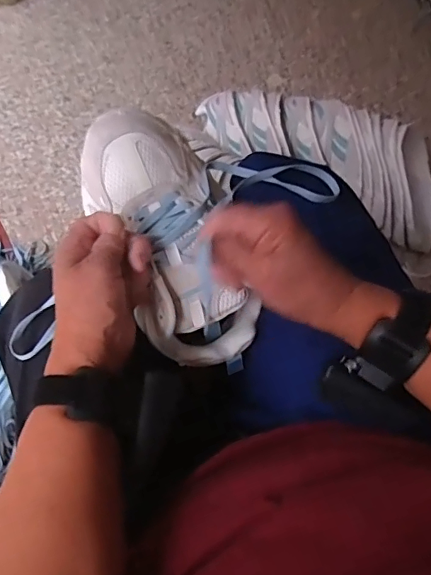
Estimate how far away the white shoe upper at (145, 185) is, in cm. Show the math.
Endpoints: (130, 108), (202, 366)
Physical span ≈ 23.1 cm
Apparent span = √((202 − 130)² + (366 − 108)²) = 268 px
Focal length ≈ 500 px
Distance from the camera = focal length × physical span ÷ apparent span = 500 × 23.1 ÷ 268 = 43.1 cm
